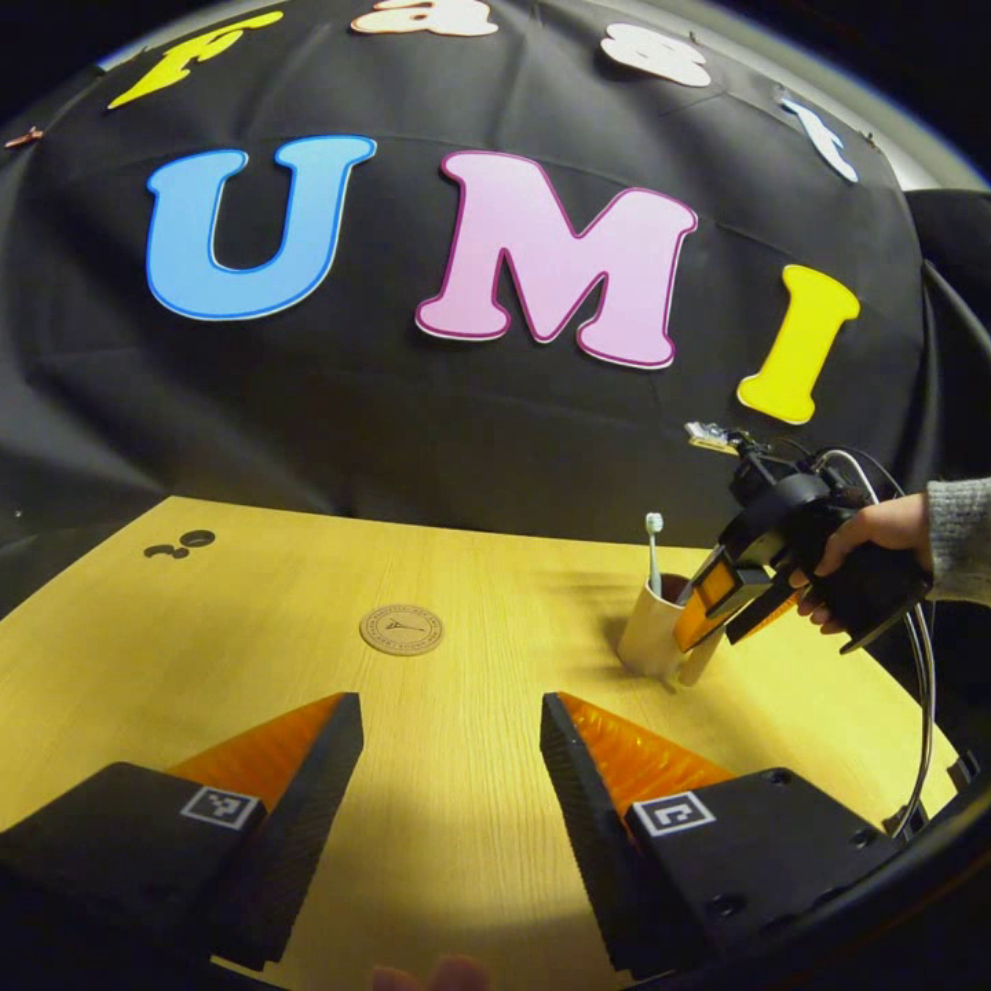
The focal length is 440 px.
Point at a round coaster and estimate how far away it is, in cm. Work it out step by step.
Position in the image: (402, 629)
Endpoints: (359, 629), (443, 629)
Span in the image = 443 - 359 = 84 px
Physical span ≈ 9.3 cm
Depth = focal length · physical span / span in the image = 440 · 9.3 / 84 = 48.7 cm
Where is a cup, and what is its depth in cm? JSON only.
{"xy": [651, 636], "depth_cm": 40.2}
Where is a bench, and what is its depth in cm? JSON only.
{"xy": [241, 647], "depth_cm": 38.6}
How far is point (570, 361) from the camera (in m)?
0.549
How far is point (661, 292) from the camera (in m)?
0.494
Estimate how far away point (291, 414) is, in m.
0.588
